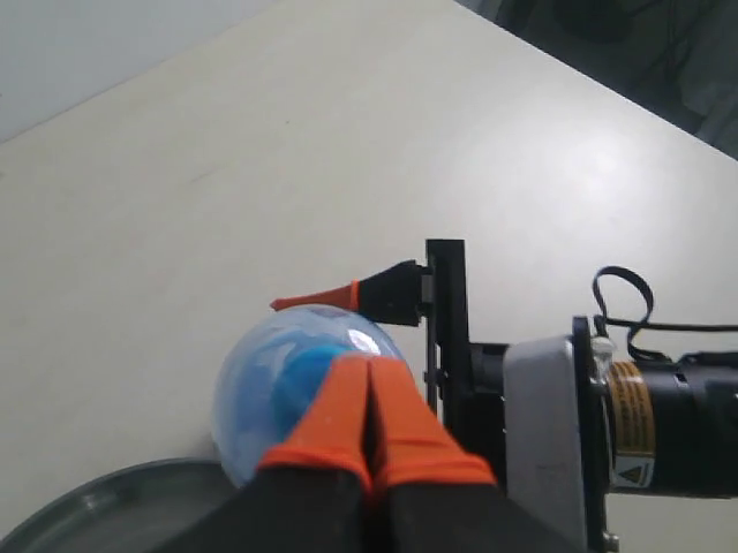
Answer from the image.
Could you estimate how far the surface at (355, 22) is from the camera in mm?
686 mm
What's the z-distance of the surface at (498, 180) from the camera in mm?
573 mm
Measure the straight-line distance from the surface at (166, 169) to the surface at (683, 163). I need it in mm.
551 mm
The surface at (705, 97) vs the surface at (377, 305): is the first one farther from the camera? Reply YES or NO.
YES
